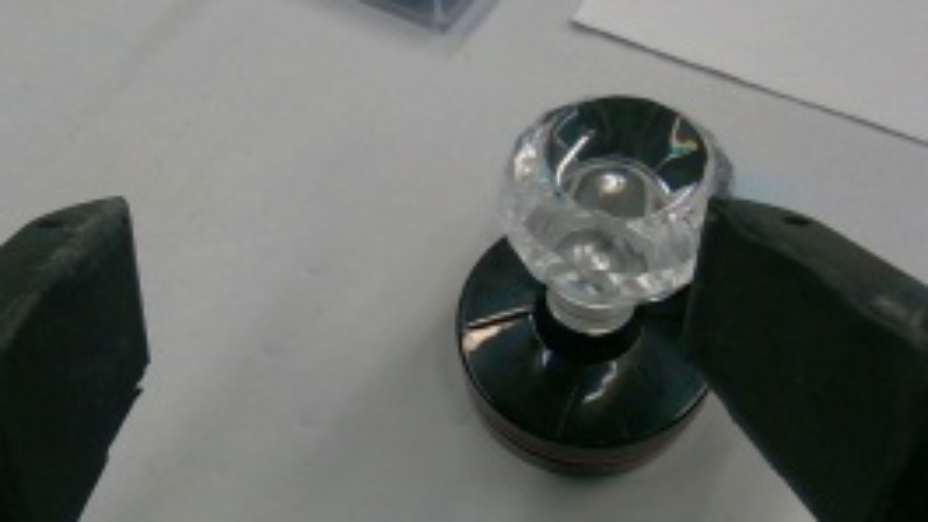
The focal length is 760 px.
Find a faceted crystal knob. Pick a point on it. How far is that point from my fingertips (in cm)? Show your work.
Where the fingertips would meet: at (412, 262), depth ≈ 10.8 cm
Faceted crystal knob: at (618, 169), depth ≈ 11.2 cm
Ahead = object depth − fingertip depth = 11.2 − 10.8 = 0.4 cm
Right of the fingertips ≈ 3.0 cm
Down from the fingertips ≈ -1.4 cm
Straight-line distance = √(ahead² + right² + down²) = √(0.4² + 3.0² + (-1.4)²) = 3.3 cm
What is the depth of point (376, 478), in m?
0.168
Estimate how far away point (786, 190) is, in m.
0.183
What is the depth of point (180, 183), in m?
0.216
